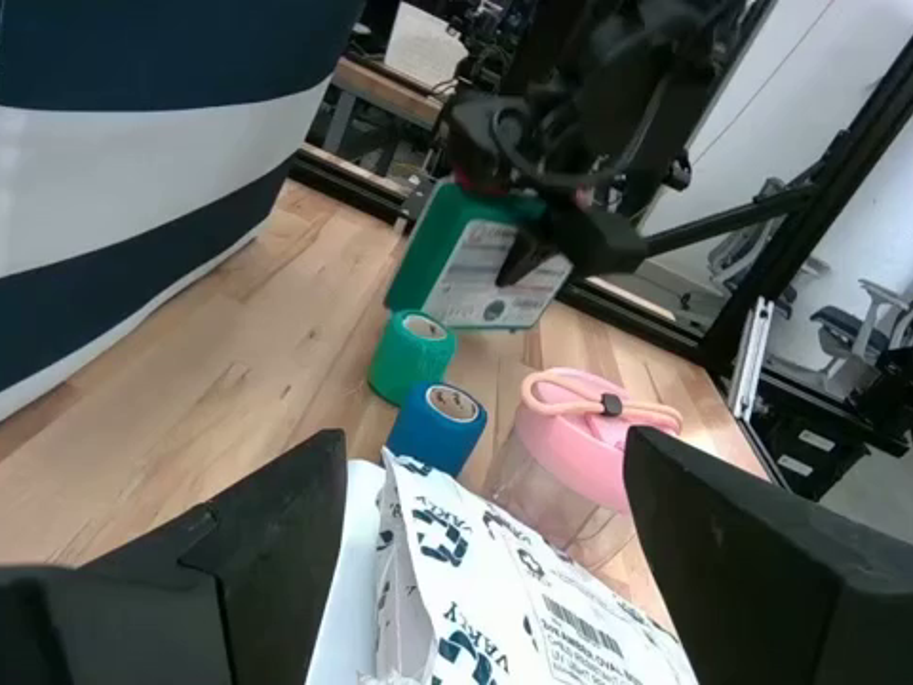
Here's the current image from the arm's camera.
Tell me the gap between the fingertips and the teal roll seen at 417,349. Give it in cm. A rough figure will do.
It measures 29 cm.
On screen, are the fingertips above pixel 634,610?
Yes.
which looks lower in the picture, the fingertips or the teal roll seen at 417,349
In the picture, the fingertips appear lower than the teal roll seen at 417,349.
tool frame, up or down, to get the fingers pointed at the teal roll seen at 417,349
To aim directly at the teal roll seen at 417,349, the end effector must shift, in its own frame, down.
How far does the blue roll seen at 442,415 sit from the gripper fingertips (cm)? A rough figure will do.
Roughly 22 cm.
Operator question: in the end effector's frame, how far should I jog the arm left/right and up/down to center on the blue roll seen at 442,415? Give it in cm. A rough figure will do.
It's 1 cm to the left and 9 cm down in the gripper's frame.
